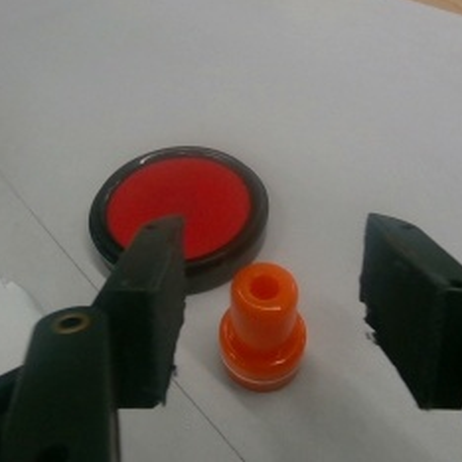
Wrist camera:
If x runs from the photo's left edge rightward, is the orange knob's x minus the red disc's x negative? Answer: No.
When pixel columns are numbered from the left, which object has the smaller column index, the orange knob or the red disc? Answer: The red disc.
After a quarter turn clockwise of the image, which of the orange knob or the red disc lies closer to the right edge? Answer: The red disc.
Viewing this photo on a small screen that starts at the top and scrolls down, which of the red disc or the orange knob comes into view first? Answer: The red disc.
If the red disc and the orange knob were slid sideways until both sat on one line of sight from the camera, which would block the view of the other, the orange knob or the red disc? Answer: The orange knob.
